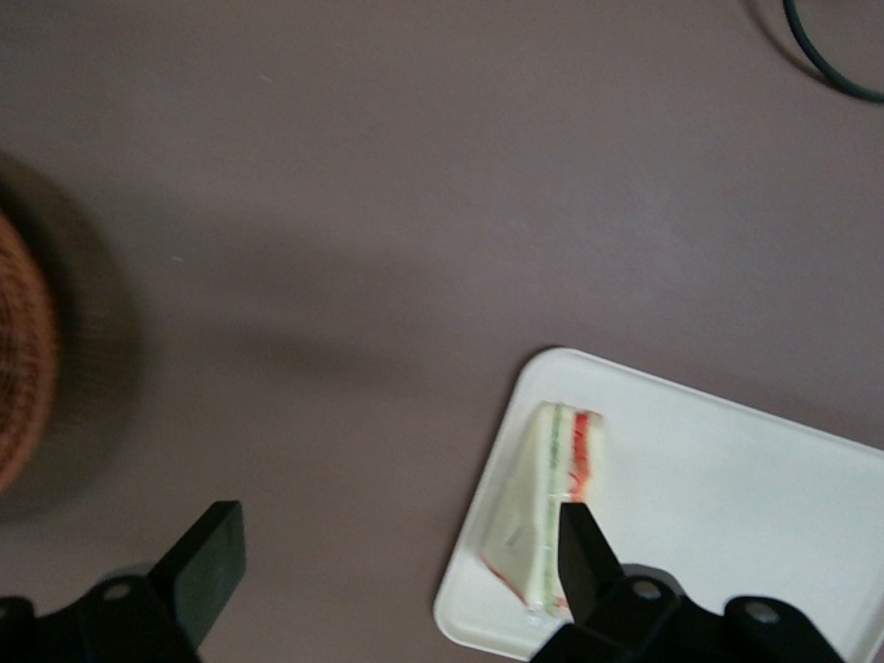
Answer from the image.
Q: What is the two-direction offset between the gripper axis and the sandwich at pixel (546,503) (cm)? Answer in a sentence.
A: Move the gripper 8.4 centimeters to the right and 9.8 centimeters down.
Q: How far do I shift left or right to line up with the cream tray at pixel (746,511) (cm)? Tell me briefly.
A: It comes to 26.0 centimeters to the right.
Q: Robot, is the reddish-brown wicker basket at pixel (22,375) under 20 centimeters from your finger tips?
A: No
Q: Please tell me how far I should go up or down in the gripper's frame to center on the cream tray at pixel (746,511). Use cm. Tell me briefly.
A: Target offset 13.4 centimeters down.
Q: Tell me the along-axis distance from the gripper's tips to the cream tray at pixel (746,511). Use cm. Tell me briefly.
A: About 25.3 centimeters, forward only.
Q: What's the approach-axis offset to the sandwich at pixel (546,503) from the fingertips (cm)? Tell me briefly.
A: That'd be 19.9 centimeters.
